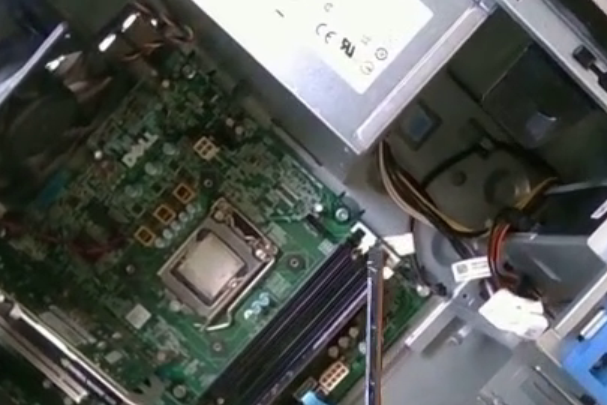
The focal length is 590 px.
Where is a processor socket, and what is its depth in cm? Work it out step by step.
Location: (225, 255)
Edge pixels: (186, 304), (252, 224)
Size in pixels = √((252 − 186)² + (304 − 224)²) = 104 px
Actual size ≈ 6.6 cm
Distance from the camera = focal length × actual size ÷ size in pixels = 590 × 6.6 ÷ 104 = 37.4 cm
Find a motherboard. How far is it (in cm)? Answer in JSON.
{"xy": [174, 290], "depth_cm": 37.9}
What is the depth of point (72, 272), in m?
0.38
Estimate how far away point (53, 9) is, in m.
0.24
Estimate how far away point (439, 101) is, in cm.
38.6
